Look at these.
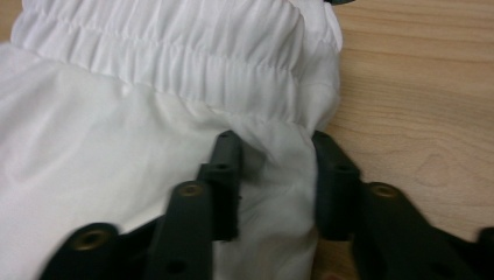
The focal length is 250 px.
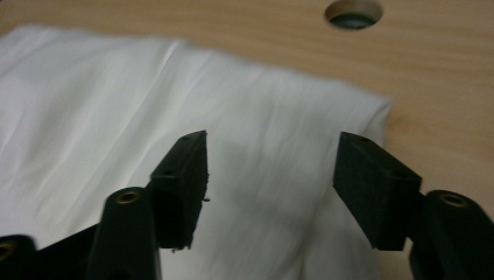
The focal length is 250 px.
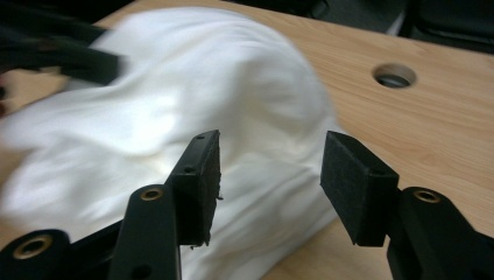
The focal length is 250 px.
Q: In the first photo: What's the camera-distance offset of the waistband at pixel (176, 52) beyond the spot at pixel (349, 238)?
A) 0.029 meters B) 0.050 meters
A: B)
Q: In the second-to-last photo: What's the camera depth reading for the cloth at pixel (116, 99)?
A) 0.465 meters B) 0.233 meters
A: B)
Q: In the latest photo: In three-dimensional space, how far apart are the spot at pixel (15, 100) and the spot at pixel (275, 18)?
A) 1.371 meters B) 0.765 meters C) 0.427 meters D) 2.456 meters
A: C)
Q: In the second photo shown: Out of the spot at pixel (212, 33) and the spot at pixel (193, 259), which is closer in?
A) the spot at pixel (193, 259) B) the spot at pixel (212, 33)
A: A)
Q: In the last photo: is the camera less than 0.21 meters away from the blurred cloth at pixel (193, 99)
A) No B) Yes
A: B)
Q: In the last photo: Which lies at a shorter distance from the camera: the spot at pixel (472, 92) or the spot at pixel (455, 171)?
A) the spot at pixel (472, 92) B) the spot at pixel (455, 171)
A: B)
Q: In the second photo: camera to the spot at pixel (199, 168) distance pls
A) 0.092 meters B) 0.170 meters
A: A)
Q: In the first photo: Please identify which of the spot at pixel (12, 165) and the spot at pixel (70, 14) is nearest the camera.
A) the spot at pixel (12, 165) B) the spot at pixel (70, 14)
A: A)
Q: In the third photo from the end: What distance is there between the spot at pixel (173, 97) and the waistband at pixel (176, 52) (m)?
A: 0.022 meters
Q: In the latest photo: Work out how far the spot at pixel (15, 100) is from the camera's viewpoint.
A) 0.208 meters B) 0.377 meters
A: B)
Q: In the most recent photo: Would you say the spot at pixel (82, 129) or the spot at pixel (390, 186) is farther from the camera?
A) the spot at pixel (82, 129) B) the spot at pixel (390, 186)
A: A)
